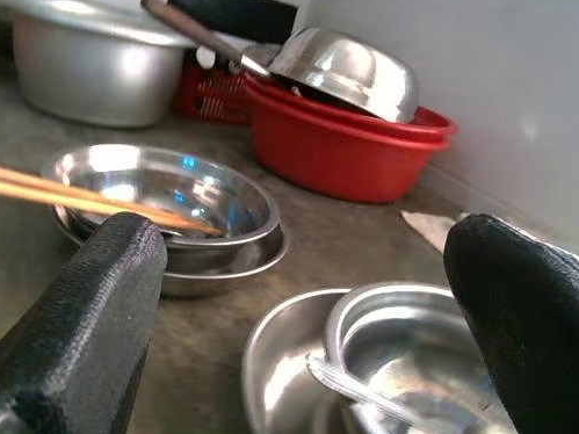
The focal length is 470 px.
**I want to know how far the spot at (526, 352) is from the camera. Roughly is fine.**
8 cm

**Guess how far the pot at (93, 59) is from the lens. Roughly is fine.**
49 cm

**i need the depth for the spot at (251, 157)
Roughly is fine.**
61 cm

**Tell me whether the spot at (42, 111) is closer to the camera than the spot at (201, 1).**
yes

**How far is the spot at (380, 199) from where the picture was taken? Roughly is fine.**
57 cm

**Range to the spot at (276, 211)? Roughly is fine.**
33 cm

**How far from the spot at (526, 352) is the pot at (93, 59)? Roughly is fine.**
52 cm

